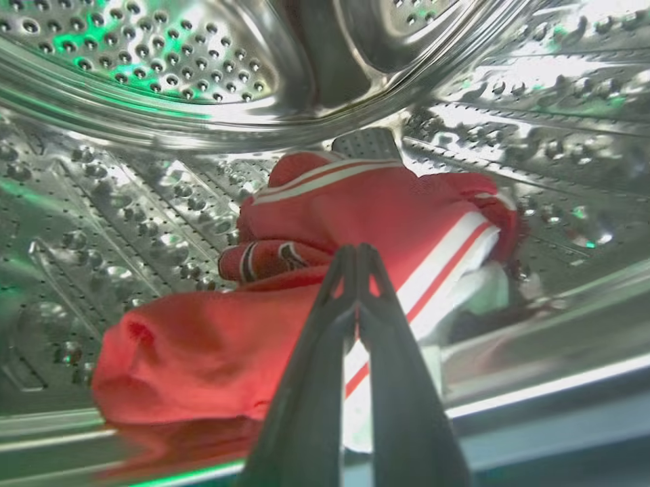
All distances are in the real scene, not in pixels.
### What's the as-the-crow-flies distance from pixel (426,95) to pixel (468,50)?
Estimated: 5.4 centimetres.

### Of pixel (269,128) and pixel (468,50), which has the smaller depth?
The closer one is pixel (468,50).

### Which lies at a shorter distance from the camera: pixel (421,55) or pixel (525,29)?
I'd say pixel (525,29).

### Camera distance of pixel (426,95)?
Estimated at 32.1 centimetres.

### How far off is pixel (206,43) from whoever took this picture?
About 29.3 centimetres from the camera.

